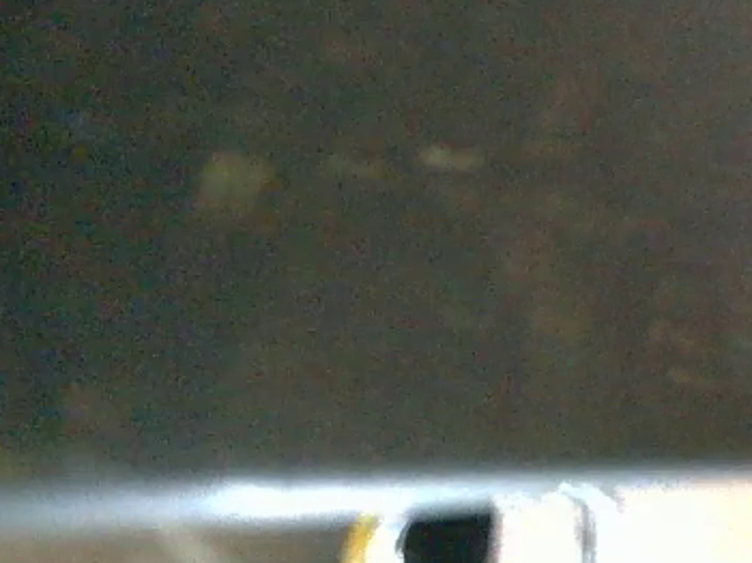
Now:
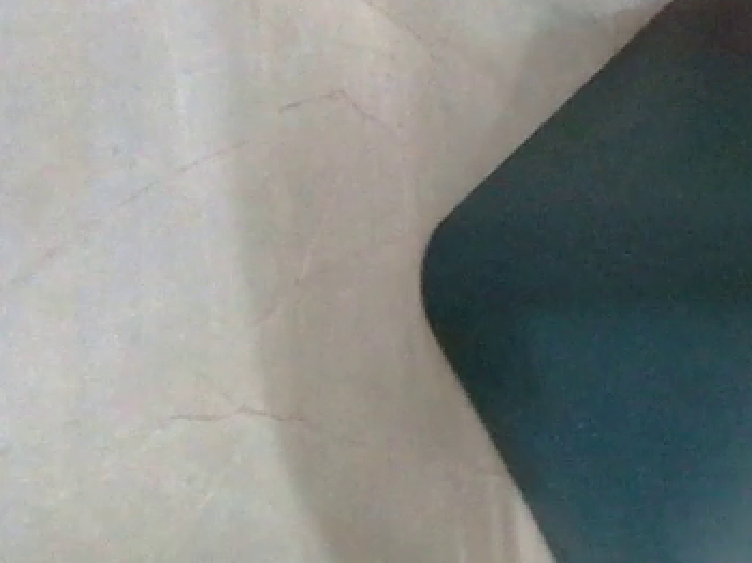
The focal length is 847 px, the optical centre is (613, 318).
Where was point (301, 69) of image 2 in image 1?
out of view
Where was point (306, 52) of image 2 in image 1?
out of view
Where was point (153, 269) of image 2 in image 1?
out of view
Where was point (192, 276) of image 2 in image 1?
out of view
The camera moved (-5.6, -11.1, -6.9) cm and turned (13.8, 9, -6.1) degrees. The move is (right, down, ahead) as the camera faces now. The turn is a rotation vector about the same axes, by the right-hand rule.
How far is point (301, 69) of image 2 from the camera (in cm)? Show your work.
Match in image 1: out of view, so can't triangulate
Depth by eye ≈ 10.3 cm
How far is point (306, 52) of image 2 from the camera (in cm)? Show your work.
Match in image 1: out of view, so can't triangulate
Depth by eye ≈ 10.4 cm
